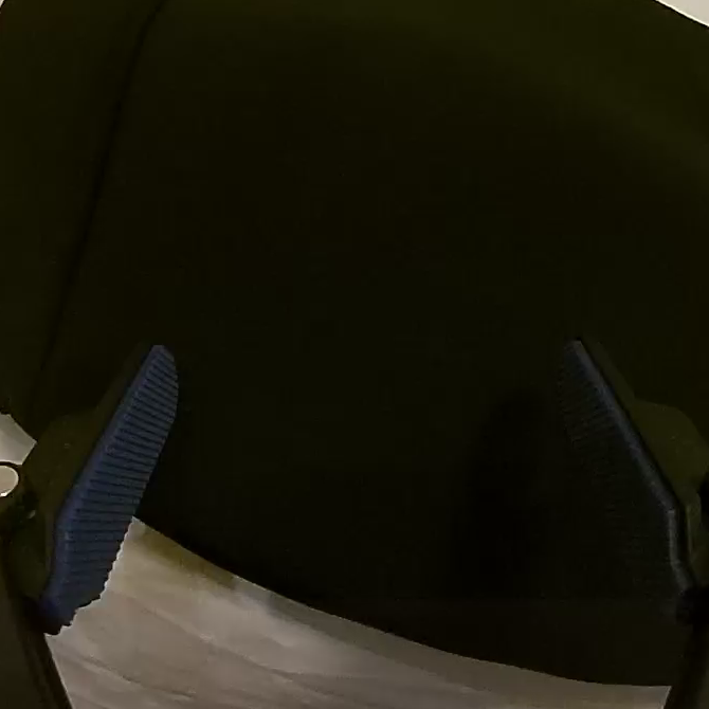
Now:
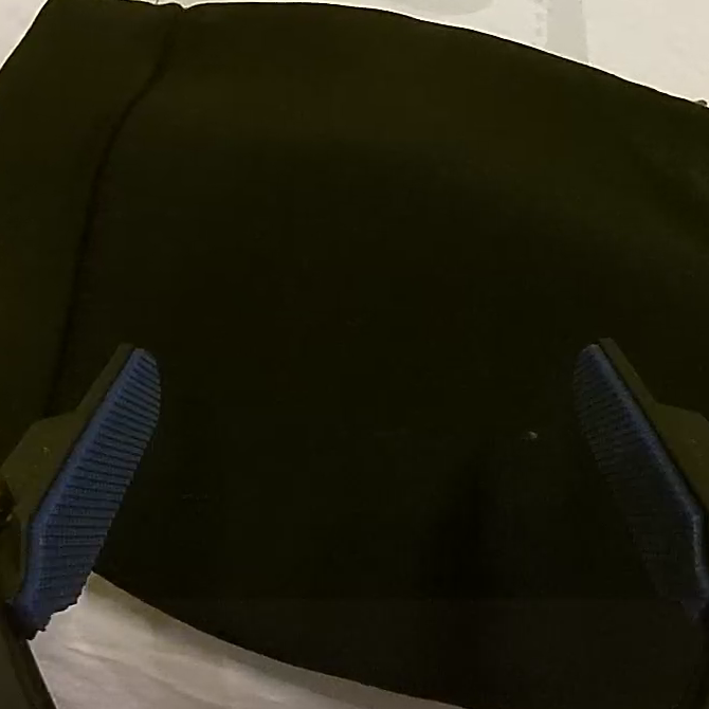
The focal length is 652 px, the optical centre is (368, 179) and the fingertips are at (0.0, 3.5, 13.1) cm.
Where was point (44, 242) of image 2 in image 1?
[74, 115]
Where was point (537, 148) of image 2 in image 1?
[604, 65]
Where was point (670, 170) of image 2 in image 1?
out of view
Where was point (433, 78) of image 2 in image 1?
out of view
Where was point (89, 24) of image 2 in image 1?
out of view
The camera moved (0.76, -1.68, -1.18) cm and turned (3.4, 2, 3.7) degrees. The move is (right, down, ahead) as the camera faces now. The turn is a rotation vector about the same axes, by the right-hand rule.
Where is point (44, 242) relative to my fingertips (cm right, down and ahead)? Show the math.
Same point in image 1: (74, 115)
Lens distortion: too large to triangulate
Depth by eye ≈ 13.9 cm
Right of the camera ≈ -7.6 cm
Down from the camera ≈ 1.5 cm
Offset = (right, down, depth) − fingertips = (-7.6, 1.5, 13.9) − (0.0, 3.5, 13.1) = (-7.6, -2.0, 0.8) cm
If I closed now, would that point be between the fingertips? no
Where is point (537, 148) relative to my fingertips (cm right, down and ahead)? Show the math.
Same point in image 1: (604, 65)
Lens distortion: too large to triangulate
Depth by eye ≈ 18.8 cm
Right of the camera = (x − centre x) × depth ÷ focal length = (537 − 368) × 18.8 ÷ 652 = 4.9 cm
Down from the camera = (y − centre y) × depth ÷ focal length = (148 − 179) × 18.8 ÷ 652 = -0.9 cm
Offset = (right, down, depth) − fingertips = (4.9, -0.9, 18.8) − (0.0, 3.5, 13.1) = (4.9, -4.4, 5.7) cm
If I closed now, would that point be between the fingertips? no
